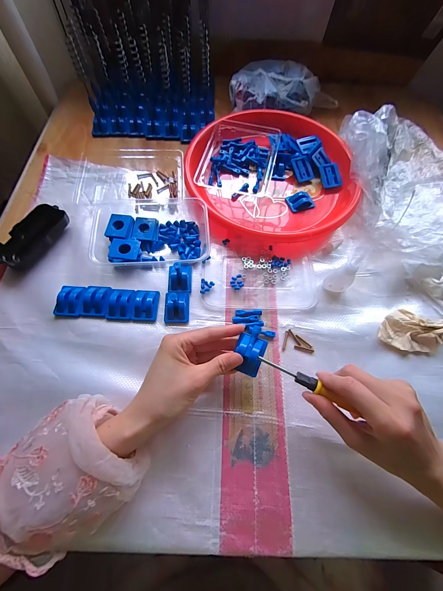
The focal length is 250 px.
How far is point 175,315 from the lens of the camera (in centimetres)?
33.6

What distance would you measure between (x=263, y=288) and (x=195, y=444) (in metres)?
0.220

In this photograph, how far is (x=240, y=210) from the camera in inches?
16.83

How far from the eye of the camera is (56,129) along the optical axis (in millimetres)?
496

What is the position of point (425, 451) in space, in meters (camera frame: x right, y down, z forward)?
(0.173, 0.133, 0.209)

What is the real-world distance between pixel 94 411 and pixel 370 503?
311mm

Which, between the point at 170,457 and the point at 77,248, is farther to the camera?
the point at 77,248

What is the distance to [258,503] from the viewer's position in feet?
0.855

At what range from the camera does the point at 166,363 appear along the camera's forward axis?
0.256 meters

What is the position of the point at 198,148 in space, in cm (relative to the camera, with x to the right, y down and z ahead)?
(-4.1, -25.9, 43.2)

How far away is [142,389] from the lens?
0.255 meters

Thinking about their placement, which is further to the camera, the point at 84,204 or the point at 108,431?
the point at 84,204

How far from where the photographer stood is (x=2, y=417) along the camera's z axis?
0.940 feet

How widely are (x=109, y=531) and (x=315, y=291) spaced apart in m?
0.371

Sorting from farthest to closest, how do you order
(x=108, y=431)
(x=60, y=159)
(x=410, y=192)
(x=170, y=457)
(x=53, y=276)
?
(x=60, y=159) > (x=410, y=192) > (x=53, y=276) > (x=170, y=457) > (x=108, y=431)

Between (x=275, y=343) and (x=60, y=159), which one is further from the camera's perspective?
(x=60, y=159)

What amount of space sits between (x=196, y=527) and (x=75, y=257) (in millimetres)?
382

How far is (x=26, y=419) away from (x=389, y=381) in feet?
1.286

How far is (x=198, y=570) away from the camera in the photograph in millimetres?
355

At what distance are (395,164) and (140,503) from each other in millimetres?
617

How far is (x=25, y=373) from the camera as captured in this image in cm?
30.5

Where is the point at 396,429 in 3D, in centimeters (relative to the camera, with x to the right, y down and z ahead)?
(13.9, 10.6, 19.5)

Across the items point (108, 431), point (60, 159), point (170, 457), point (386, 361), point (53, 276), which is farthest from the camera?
point (60, 159)
